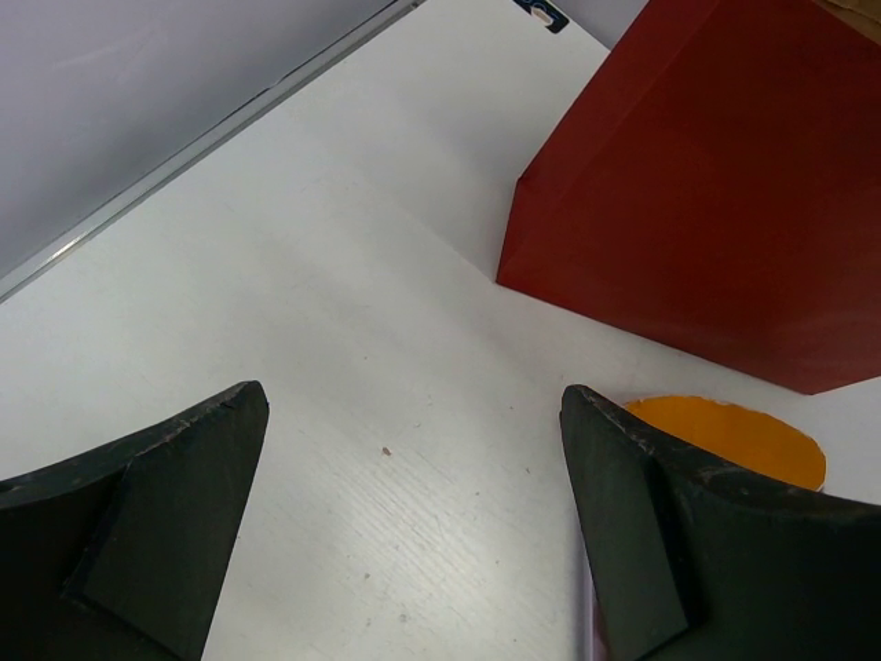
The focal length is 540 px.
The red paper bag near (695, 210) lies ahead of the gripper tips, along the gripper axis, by 17.9 cm.
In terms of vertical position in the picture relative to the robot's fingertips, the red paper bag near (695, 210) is further up.
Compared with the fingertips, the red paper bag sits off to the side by 16.2 cm right.
